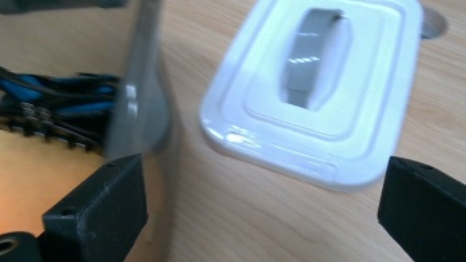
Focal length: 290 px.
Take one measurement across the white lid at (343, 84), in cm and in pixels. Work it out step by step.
True size ≈ 17.2 cm
Edges: (227, 53), (407, 102)
Apparent size = sqrt((407 - 227)^2 + (102 - 53)^2) = 187 px
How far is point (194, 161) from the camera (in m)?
0.253
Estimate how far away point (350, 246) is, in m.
0.211
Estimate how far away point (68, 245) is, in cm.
6.4
